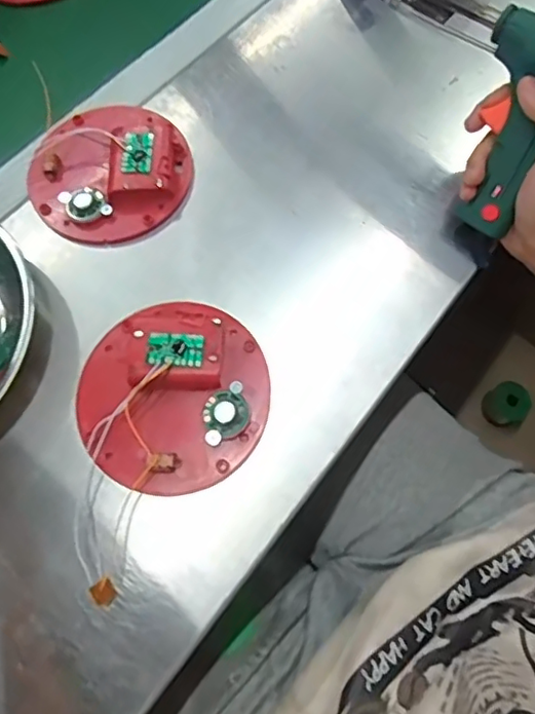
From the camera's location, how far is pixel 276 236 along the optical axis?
43.7 cm

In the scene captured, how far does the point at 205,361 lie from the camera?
1.274 feet

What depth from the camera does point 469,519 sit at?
48.5 centimetres

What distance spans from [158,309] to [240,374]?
0.237 ft

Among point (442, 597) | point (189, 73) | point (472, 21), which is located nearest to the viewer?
point (472, 21)

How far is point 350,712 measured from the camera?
0.406m

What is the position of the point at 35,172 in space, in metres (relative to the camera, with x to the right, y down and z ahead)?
(-0.181, -0.145, 0.456)

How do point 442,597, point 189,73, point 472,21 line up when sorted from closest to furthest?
point 472,21 < point 442,597 < point 189,73

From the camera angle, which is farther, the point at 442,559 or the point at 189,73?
the point at 189,73

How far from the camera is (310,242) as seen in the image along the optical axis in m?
0.434

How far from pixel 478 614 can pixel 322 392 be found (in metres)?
0.192

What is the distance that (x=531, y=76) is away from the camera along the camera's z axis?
35.2 centimetres

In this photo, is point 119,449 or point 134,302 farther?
point 134,302

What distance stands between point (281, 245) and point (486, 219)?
0.148 metres

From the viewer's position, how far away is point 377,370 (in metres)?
0.407

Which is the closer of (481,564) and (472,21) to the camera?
(472,21)

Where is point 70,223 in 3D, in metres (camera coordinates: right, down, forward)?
(-0.147, -0.101, 0.442)

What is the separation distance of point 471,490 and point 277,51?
408 millimetres

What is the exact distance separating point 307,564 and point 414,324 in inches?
10.44

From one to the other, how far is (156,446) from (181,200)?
0.594 ft

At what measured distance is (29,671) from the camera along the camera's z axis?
1.451 feet

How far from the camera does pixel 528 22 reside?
35.9 centimetres

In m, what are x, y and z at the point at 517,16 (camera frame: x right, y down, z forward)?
(0.169, -0.228, 0.362)
